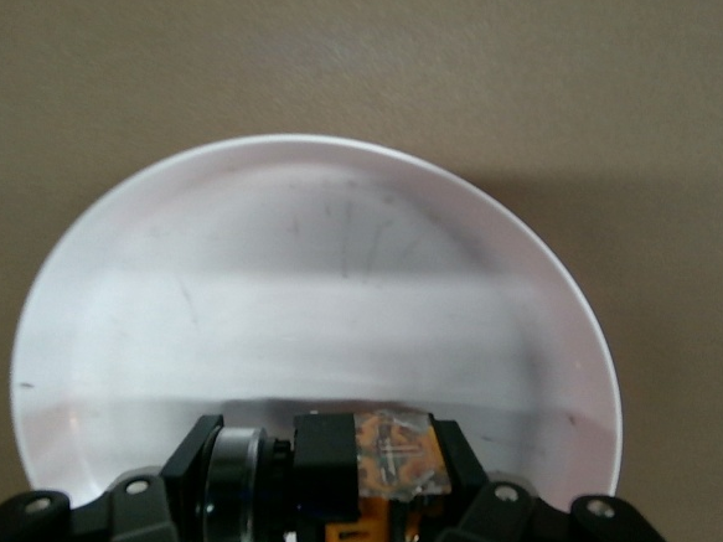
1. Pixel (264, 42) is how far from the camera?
13.6 cm
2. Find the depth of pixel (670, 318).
14.5 cm
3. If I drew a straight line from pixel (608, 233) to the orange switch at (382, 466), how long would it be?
9.3 cm
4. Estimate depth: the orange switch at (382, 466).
12.7 cm
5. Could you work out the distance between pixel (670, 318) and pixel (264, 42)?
14.6 cm
